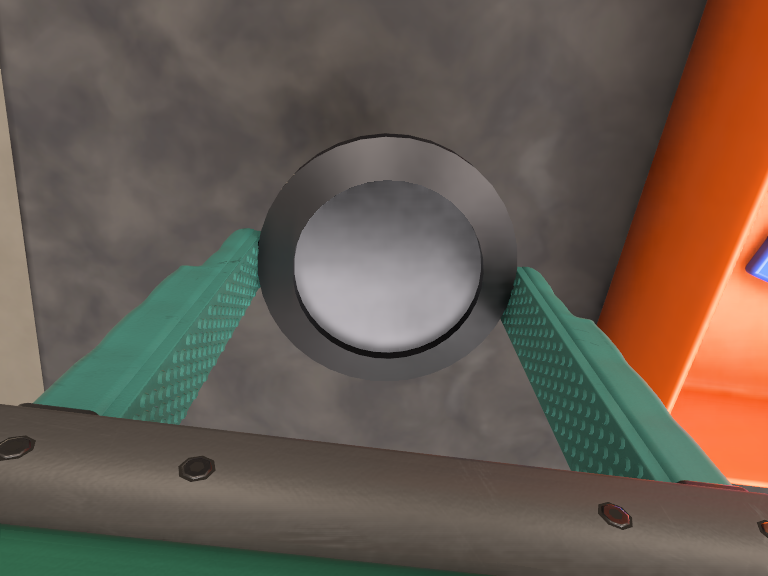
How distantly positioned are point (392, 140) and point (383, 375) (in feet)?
0.312

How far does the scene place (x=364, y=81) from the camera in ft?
0.874

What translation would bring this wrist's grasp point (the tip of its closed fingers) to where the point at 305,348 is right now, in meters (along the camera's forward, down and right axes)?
(0.001, 0.030, -0.033)

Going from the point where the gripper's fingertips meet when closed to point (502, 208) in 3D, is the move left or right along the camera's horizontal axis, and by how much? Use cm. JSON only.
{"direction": "right", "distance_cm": 4.3}

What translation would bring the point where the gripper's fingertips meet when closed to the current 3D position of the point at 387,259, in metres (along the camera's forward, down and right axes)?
(-0.013, -0.006, 0.001)

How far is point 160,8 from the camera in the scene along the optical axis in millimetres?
254

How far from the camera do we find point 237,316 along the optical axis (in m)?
0.175

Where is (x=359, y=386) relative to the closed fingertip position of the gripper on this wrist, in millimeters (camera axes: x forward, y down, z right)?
(131, 70, -17)

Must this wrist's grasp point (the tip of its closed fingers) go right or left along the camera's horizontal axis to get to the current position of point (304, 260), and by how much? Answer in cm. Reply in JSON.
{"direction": "left", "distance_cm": 3.1}

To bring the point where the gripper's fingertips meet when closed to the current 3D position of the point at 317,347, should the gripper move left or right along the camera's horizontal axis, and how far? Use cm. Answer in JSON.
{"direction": "left", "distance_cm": 2.8}

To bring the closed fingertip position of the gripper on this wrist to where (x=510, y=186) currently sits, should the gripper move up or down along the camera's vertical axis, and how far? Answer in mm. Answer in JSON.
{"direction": "up", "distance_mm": 52}

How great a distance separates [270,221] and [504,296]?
0.094 meters

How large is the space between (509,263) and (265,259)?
0.093m

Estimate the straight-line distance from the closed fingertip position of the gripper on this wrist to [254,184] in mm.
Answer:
120

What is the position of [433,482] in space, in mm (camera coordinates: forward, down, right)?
(73, 28, 7)

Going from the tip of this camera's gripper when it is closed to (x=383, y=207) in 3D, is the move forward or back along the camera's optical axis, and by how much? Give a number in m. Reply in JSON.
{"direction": "back", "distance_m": 0.021}

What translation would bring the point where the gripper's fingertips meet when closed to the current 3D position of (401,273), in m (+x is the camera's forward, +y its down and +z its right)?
(-0.010, -0.001, 0.006)

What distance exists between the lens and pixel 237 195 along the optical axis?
0.290m

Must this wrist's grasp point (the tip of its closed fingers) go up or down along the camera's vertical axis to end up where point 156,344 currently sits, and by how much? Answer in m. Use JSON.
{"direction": "down", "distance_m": 0.018}

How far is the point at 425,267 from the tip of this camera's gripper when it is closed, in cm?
1.9
